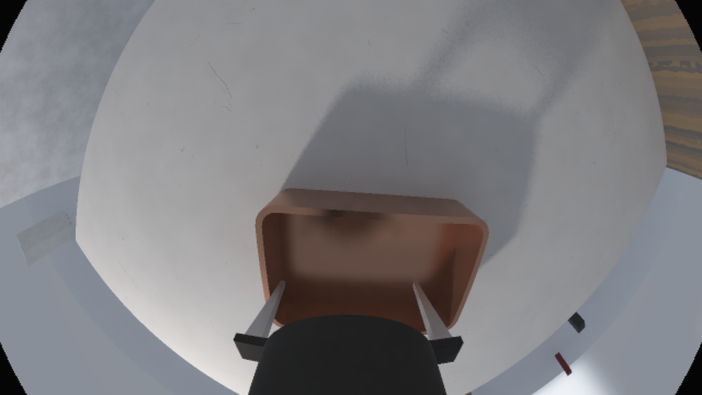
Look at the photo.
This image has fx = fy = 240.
The range from the camera to the tray located at (368, 255) is 19.6cm.
The z-distance from the camera to the point at (268, 175) is 18.0cm.
The nearer to the camera, of the point at (532, 104) and the point at (539, 341), is the point at (532, 104).
